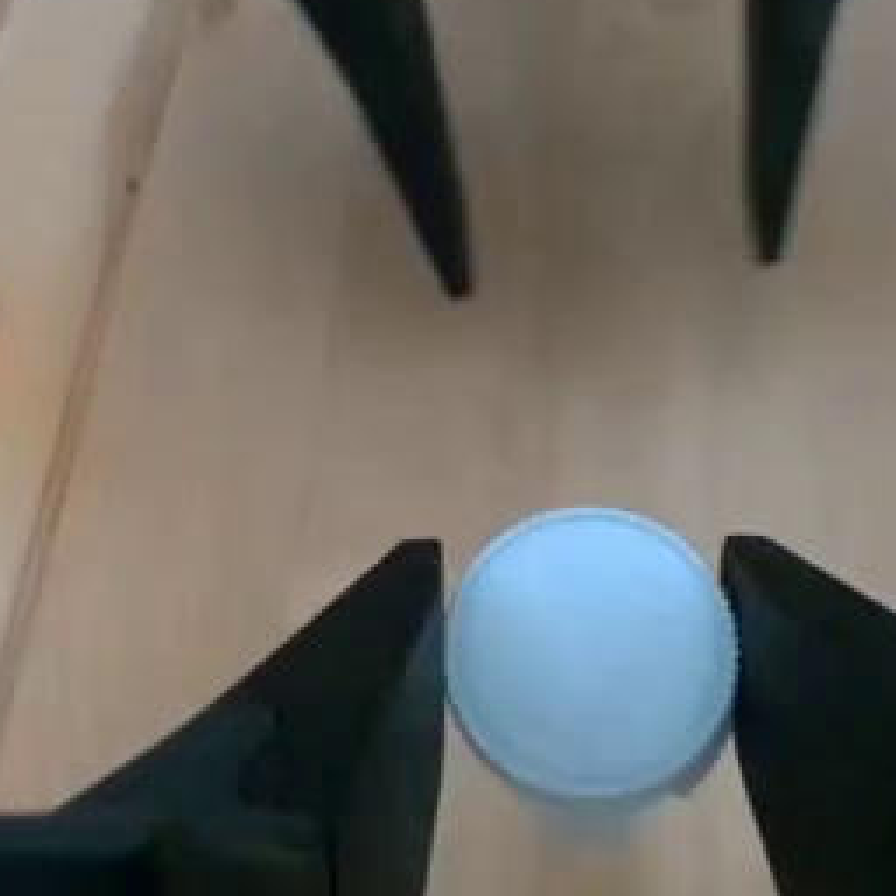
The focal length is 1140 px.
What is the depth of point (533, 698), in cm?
9.7
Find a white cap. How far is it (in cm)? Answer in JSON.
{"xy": [586, 659], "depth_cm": 9.8}
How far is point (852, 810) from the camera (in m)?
0.07
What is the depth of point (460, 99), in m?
0.25
